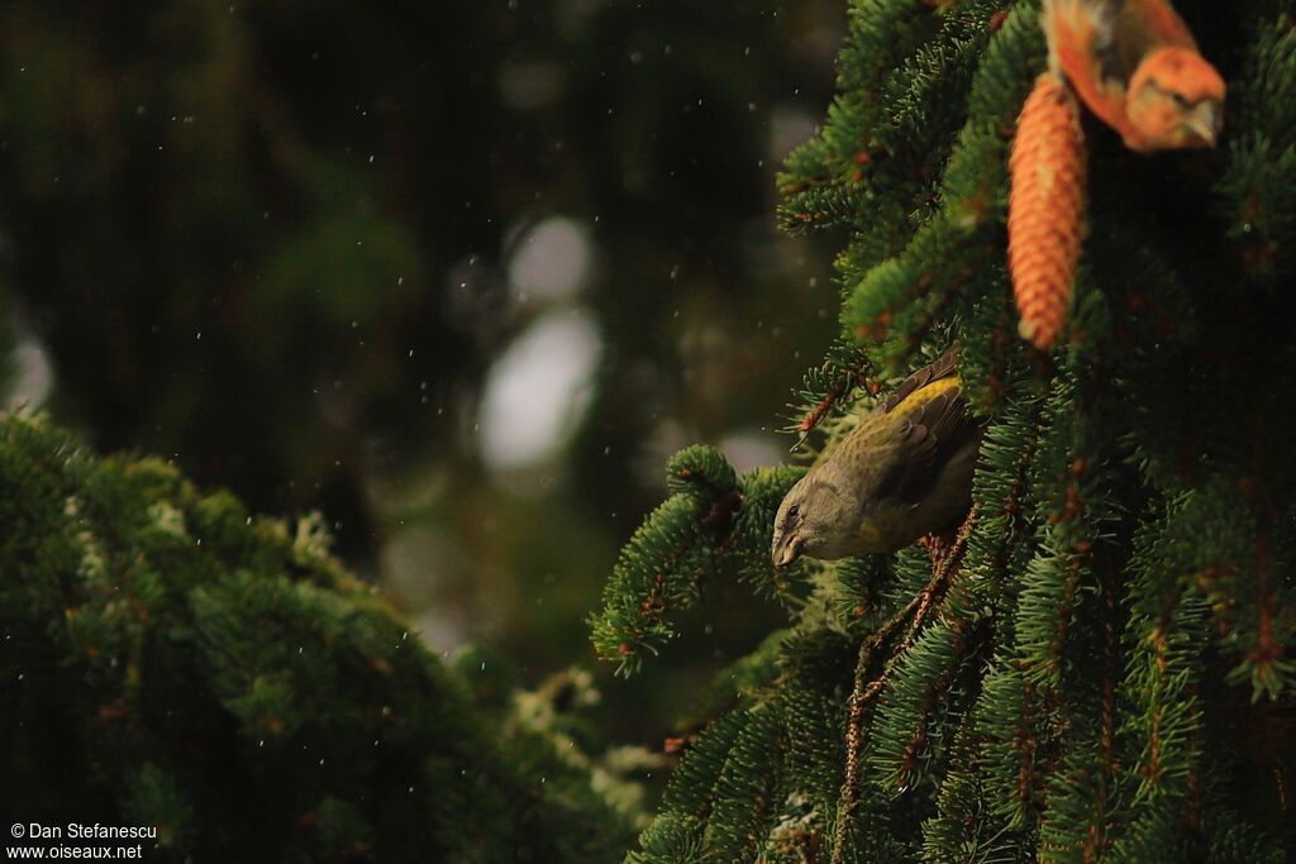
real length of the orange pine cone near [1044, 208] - 9.9 cm.
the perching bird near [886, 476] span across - 6.1 cm.
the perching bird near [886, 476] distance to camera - 104.2 cm.
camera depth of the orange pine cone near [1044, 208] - 81.9 cm.
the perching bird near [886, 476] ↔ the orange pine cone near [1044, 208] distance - 24.7 cm.
